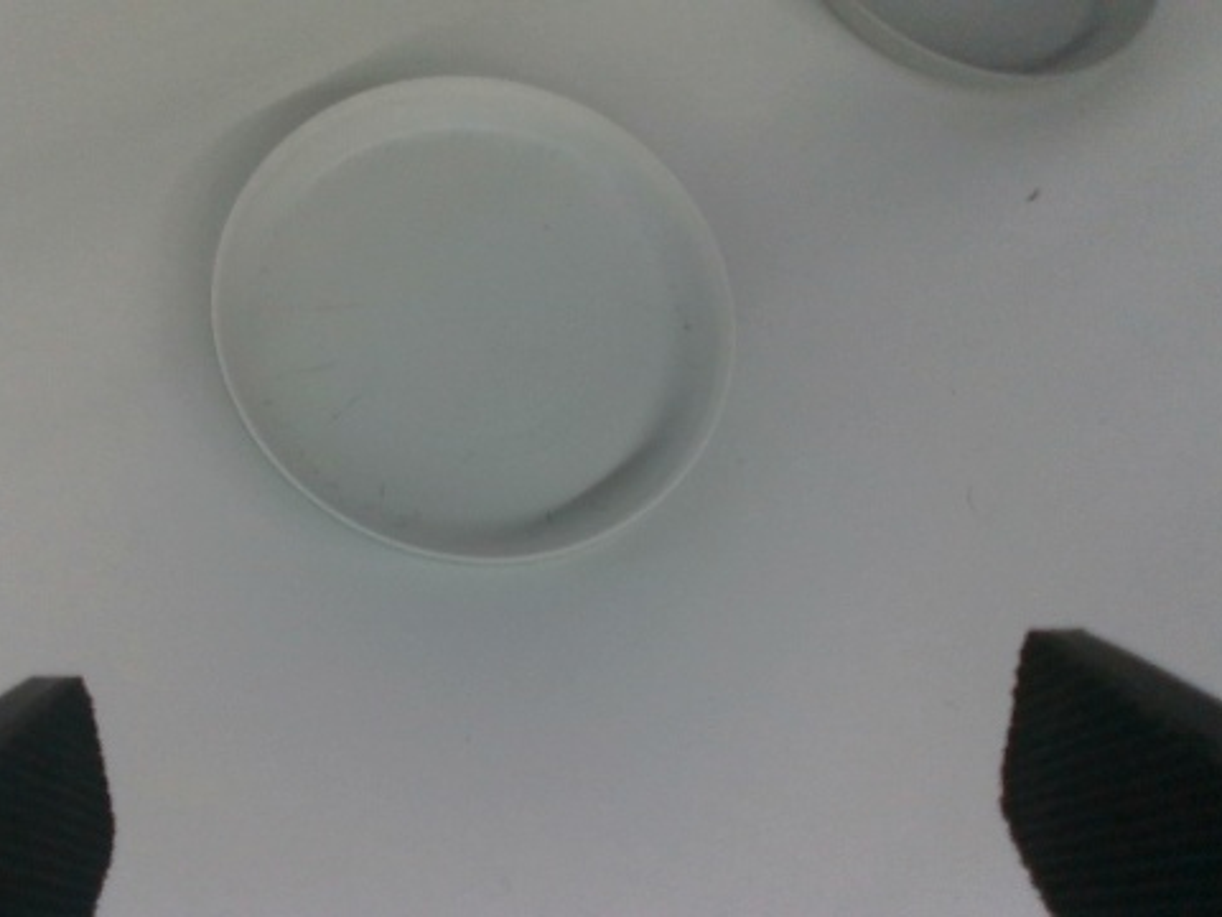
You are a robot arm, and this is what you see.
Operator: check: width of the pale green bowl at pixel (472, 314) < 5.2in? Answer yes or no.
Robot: no
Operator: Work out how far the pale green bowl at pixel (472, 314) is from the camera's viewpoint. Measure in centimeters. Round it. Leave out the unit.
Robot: 42
